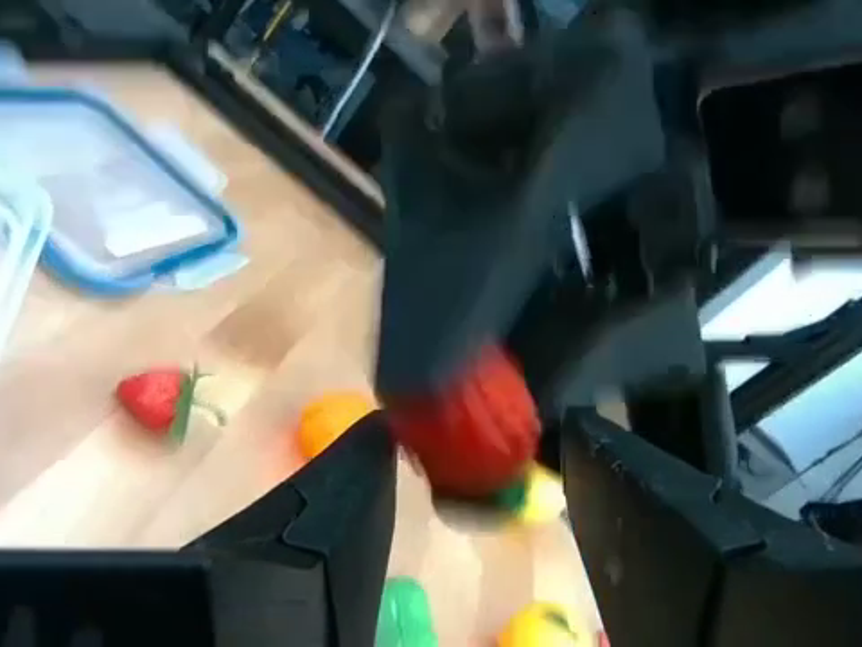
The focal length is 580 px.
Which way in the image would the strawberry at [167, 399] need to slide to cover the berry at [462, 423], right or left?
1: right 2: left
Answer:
1
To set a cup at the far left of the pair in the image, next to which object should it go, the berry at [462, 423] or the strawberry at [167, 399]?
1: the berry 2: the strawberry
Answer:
2
